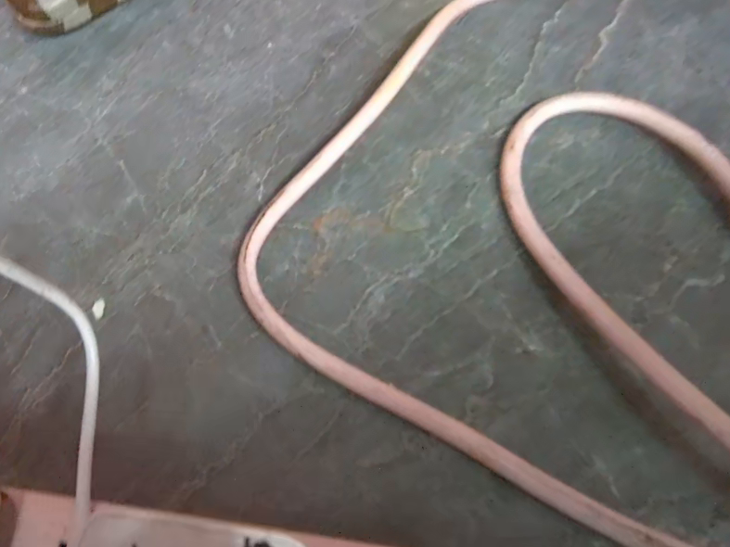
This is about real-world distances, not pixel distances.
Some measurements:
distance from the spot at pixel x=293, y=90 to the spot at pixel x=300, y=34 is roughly 36 mm
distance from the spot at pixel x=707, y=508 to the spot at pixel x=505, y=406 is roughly 55 mm
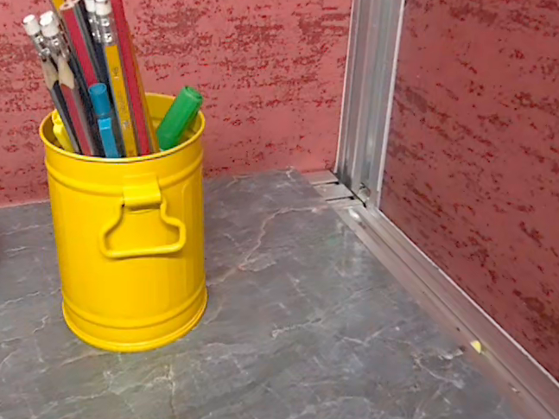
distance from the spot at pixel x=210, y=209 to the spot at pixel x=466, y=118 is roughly 207 mm
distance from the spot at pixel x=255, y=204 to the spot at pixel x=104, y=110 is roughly 236 mm
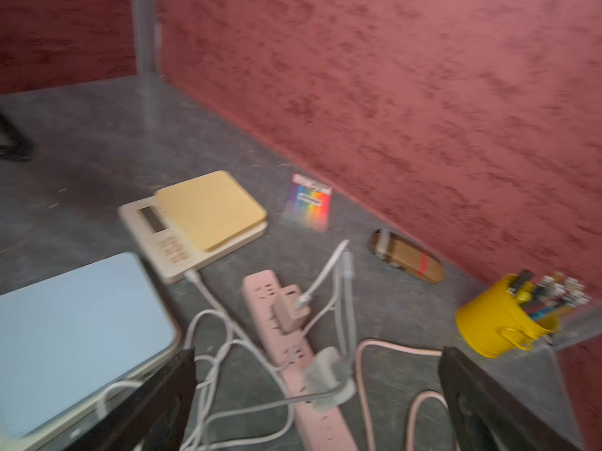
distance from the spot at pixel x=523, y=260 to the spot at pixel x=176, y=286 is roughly 683 mm
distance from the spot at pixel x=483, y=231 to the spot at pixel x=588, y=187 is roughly 176 mm
